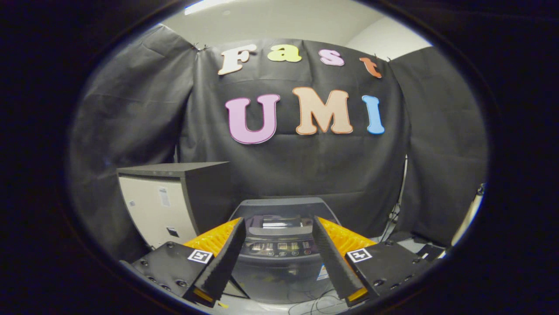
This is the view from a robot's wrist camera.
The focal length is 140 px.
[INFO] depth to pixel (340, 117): 74 cm
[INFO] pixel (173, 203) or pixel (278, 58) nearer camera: pixel (173, 203)
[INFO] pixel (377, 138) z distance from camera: 77 cm
